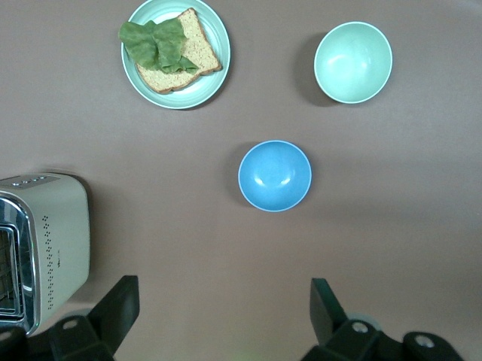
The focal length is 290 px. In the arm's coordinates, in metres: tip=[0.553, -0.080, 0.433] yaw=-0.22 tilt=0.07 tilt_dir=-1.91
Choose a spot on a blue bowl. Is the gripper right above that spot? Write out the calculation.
Blue bowl: pixel (275, 169)
Where the gripper would land: (239, 185)
Error right in the picture ~ 0.070 m
Error up in the picture ~ 0.025 m
Picture right, in the arm's axes = (cos(yaw), sin(yaw)) = (cos(-0.22), sin(-0.22)) = (0.976, -0.218)
Picture up, in the arm's axes = (-sin(yaw), cos(yaw)) = (0.218, 0.976)
Move = error right * picture right + error up * picture up = 0.070 * (0.976, -0.218) + 0.025 * (0.218, 0.976) = (0.074, 0.009) m
Target = tip + move = (0.553, -0.080) + (0.074, 0.009) = (0.627, -0.071) m
Distance to move = sqrt(0.074**2 + 0.009**2) = 0.075 m
Lined up (within 0.02 m)? 0.075 >= 0.02, so no
